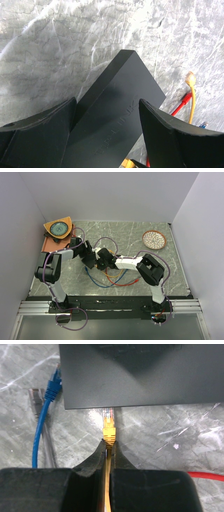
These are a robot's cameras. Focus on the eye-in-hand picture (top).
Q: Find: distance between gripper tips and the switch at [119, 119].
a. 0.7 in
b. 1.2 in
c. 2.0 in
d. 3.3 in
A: b
